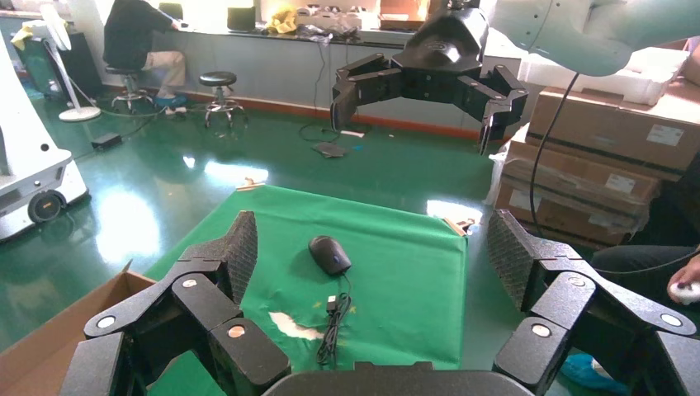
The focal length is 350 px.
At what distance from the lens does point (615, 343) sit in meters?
0.098

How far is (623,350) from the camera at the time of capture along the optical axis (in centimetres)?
9.7

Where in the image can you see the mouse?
(329, 254)
